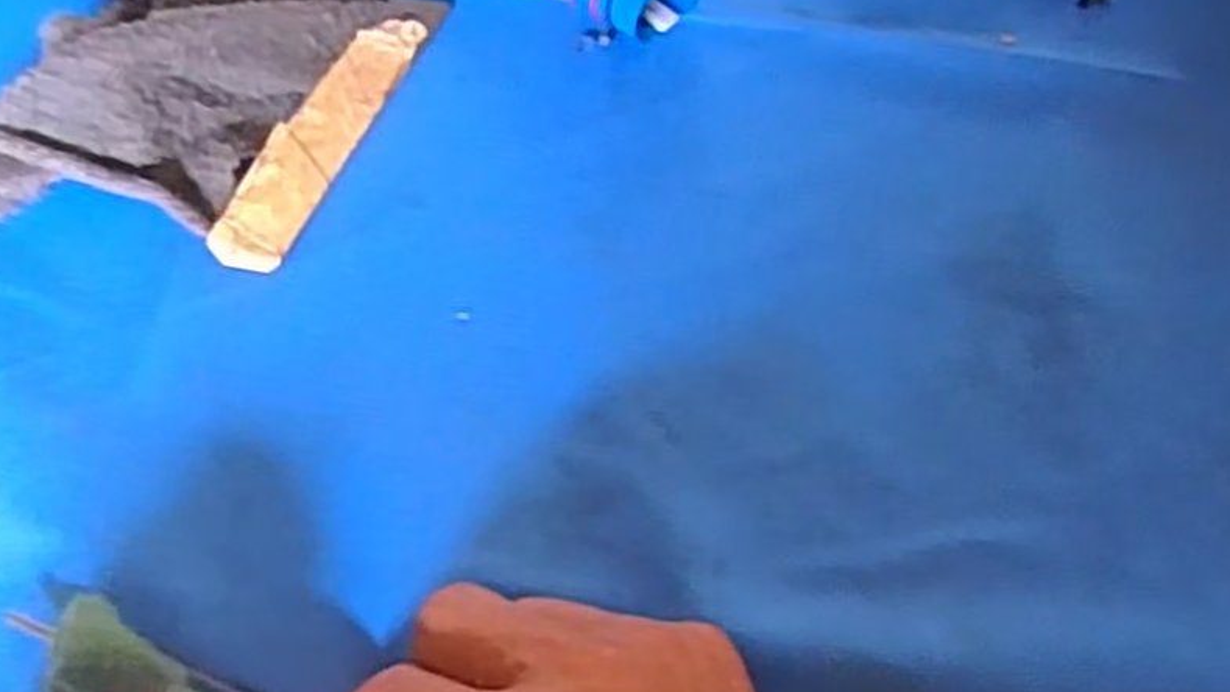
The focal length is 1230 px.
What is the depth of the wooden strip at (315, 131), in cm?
39.2
